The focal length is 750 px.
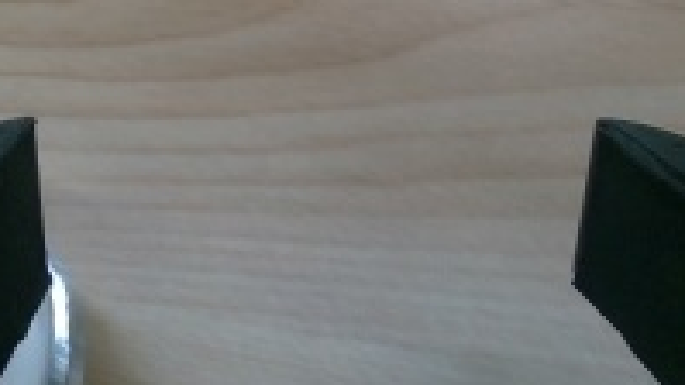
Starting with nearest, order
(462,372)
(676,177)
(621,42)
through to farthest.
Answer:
(676,177) → (462,372) → (621,42)

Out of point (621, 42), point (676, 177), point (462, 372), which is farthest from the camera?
point (621, 42)

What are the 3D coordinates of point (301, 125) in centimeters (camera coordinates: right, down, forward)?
(-0.9, -1.5, 16.3)

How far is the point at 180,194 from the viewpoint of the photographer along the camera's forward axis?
0.510 ft

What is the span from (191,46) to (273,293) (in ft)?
0.212

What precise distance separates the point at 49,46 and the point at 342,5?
0.072 meters

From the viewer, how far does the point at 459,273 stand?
0.484ft

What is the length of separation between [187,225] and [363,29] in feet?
0.205

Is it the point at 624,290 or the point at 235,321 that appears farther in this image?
the point at 235,321

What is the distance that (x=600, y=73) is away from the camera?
0.168 meters

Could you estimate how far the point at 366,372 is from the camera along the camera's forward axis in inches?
5.47

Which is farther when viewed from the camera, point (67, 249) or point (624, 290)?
point (67, 249)

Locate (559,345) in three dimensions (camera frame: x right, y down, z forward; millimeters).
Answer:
(38, 27, 141)

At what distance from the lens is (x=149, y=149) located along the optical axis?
0.526 ft

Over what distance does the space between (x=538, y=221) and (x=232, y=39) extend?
7.9 centimetres

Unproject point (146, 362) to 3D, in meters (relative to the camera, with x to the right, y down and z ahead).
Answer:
(-0.037, 0.032, 0.139)

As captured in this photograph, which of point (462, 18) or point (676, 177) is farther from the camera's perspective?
point (462, 18)

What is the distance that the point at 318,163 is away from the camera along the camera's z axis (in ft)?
0.520

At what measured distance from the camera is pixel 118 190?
0.511 ft

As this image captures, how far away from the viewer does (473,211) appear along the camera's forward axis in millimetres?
153

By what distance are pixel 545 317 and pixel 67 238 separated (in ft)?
0.309

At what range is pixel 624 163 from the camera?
92mm

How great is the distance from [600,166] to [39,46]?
0.442 feet
